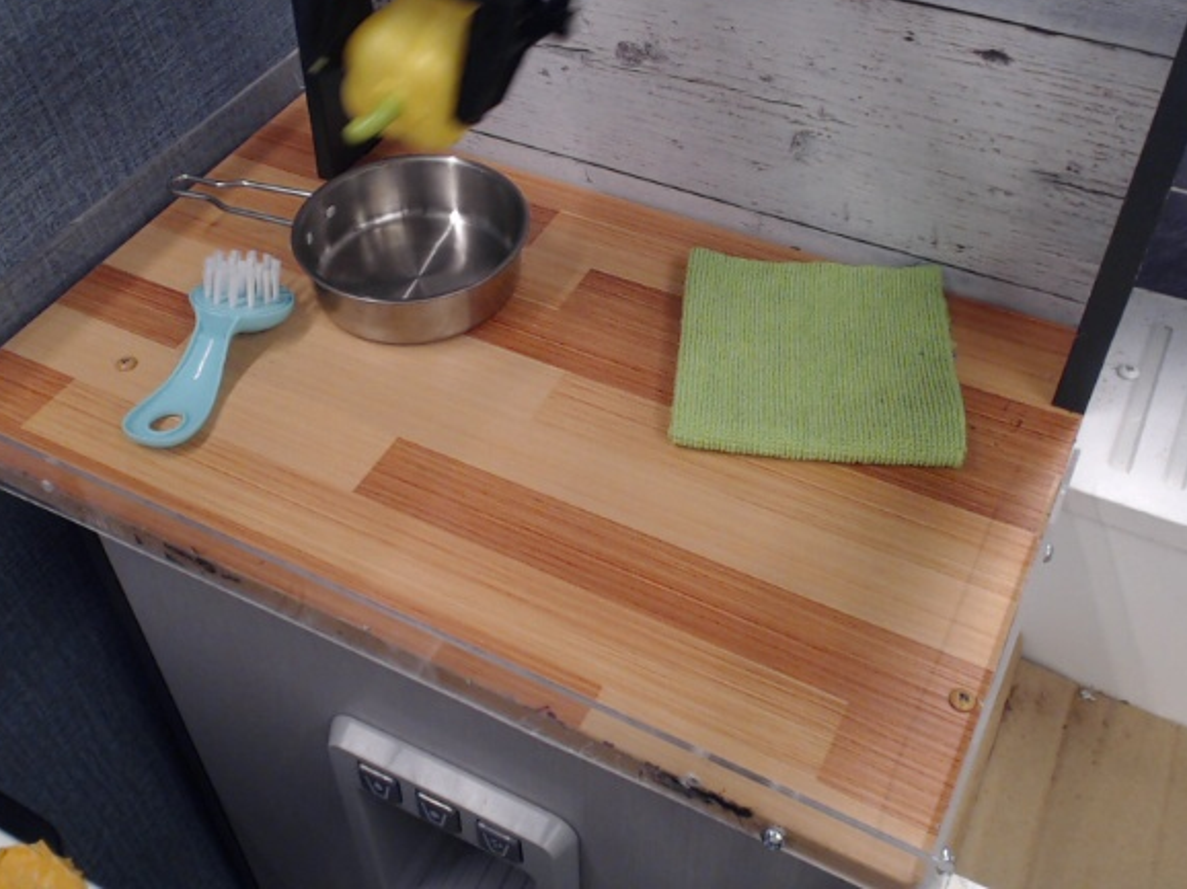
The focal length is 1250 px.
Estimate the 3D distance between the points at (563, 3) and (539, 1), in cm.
1.0
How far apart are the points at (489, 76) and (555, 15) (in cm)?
2.9
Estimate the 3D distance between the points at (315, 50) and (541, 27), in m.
0.080
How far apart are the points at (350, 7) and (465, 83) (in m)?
0.050
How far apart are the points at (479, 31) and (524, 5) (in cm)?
1.8
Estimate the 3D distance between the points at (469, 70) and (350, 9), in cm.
5.1
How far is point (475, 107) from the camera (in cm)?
41.2
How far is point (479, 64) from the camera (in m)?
0.403
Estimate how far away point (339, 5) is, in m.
0.412
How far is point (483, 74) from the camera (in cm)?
40.5
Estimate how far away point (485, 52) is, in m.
0.400
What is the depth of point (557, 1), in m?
0.396
